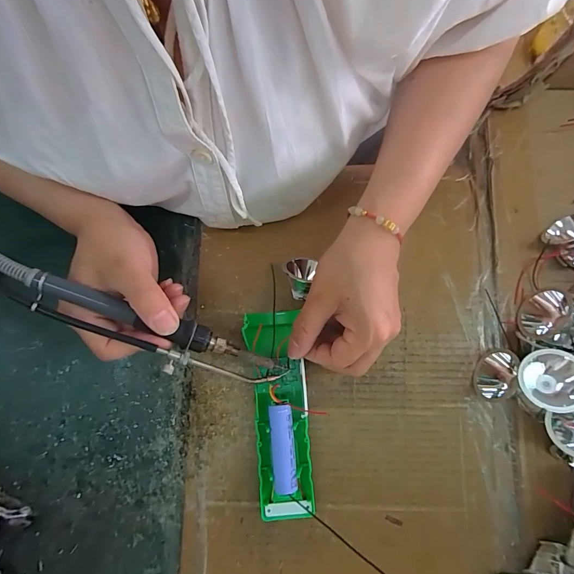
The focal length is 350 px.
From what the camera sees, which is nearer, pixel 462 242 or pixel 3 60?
pixel 3 60

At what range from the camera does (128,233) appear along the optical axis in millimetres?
258

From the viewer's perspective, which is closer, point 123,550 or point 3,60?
point 3,60

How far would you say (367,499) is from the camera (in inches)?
11.10

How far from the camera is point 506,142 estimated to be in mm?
312

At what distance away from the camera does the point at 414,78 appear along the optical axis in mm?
255

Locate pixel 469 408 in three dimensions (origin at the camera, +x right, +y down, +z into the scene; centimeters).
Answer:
(15.5, 10.3, 29.4)

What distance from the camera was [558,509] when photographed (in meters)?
0.265

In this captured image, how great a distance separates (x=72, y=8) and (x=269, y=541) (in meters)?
0.357

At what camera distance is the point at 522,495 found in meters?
0.273

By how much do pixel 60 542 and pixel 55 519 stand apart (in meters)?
0.018

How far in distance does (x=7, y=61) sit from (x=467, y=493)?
414mm

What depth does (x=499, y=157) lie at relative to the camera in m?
0.312

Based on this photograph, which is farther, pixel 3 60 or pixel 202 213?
pixel 202 213

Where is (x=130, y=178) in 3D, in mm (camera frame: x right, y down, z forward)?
(-107, -75, 247)

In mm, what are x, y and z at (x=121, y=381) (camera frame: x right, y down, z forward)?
(-145, 83, 314)

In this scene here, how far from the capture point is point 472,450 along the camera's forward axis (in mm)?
287

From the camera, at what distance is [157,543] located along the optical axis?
0.932 ft

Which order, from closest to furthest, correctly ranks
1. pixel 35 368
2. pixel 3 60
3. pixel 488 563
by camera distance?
pixel 3 60
pixel 488 563
pixel 35 368

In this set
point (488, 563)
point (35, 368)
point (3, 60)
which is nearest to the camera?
point (3, 60)

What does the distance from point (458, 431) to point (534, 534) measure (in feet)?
0.292

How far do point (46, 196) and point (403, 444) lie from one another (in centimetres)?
34.0

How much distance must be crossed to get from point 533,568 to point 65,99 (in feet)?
1.436
